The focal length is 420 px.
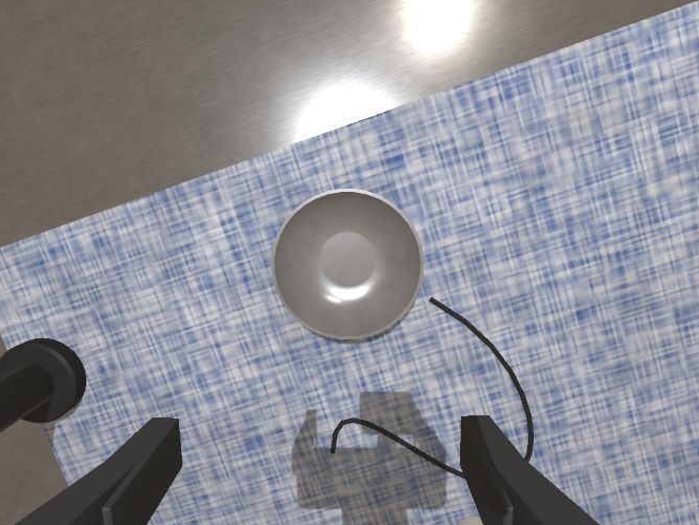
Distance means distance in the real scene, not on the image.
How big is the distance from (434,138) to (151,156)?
910 mm

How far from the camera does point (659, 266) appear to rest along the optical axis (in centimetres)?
43.7

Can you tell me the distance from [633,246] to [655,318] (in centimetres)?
8.1

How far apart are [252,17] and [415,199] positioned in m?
0.867

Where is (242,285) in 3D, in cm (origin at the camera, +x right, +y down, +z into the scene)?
(-11.3, 2.4, 44.8)

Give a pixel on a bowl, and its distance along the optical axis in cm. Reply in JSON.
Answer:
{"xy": [347, 264], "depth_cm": 43.8}

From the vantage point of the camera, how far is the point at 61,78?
3.493 feet

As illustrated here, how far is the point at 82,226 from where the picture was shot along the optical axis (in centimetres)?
44.1

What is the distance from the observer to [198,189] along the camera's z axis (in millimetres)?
434

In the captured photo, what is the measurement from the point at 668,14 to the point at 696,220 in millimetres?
200

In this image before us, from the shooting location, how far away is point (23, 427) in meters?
1.208

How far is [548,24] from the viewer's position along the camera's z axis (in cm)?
102.8

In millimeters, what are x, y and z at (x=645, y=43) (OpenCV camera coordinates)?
(282, -209, 406)

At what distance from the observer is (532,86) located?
41.4 cm

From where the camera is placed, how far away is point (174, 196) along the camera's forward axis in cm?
43.5
